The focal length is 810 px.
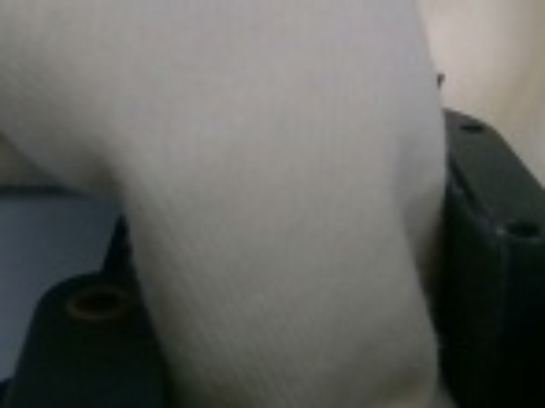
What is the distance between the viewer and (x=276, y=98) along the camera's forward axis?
0.064m

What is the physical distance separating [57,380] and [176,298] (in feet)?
0.036

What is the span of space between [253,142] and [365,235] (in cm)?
1.2

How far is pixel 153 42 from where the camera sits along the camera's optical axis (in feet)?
0.202

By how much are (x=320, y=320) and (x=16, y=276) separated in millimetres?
39

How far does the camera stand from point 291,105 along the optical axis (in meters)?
0.065

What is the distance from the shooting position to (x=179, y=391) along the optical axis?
0.221 ft

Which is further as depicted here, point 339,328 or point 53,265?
point 53,265

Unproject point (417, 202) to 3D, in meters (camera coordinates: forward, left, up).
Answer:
(0.075, -0.013, 0.000)

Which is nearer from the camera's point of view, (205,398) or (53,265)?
(205,398)

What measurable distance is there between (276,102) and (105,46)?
14mm

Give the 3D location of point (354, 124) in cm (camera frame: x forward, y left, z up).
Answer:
(6.7, -0.7, 0.7)

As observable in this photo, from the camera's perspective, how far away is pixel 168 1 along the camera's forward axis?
0.205 feet

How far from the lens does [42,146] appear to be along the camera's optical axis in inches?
2.48

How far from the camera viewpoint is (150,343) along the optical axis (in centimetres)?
6.8

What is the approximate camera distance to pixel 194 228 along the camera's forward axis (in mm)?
62

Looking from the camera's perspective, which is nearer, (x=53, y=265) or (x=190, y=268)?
(x=190, y=268)

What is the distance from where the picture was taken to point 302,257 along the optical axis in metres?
0.065

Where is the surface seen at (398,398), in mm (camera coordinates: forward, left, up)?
(69, -10, -16)

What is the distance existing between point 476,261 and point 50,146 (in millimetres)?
39
